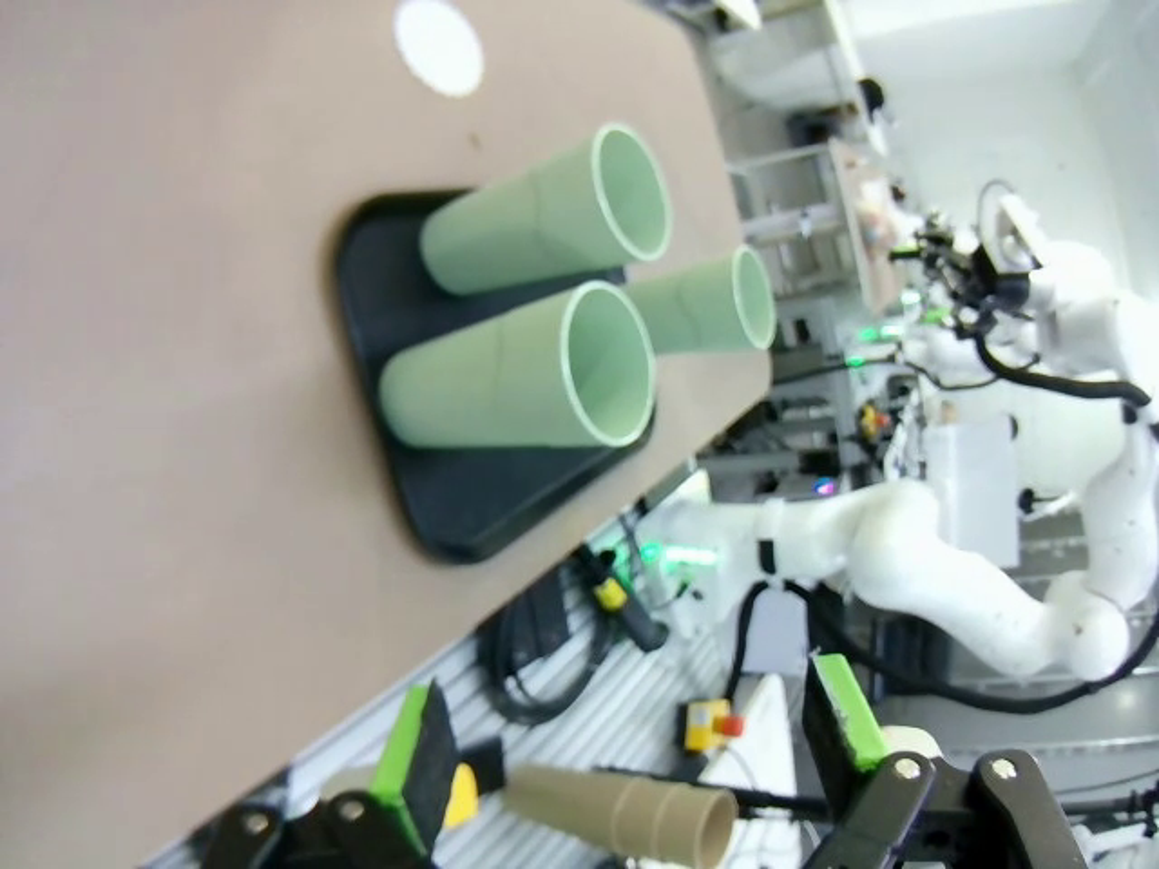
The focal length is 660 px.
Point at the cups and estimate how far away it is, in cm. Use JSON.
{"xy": [526, 372], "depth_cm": 32.1}
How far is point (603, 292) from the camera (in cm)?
34.8
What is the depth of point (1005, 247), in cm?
61.8
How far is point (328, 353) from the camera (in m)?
0.384
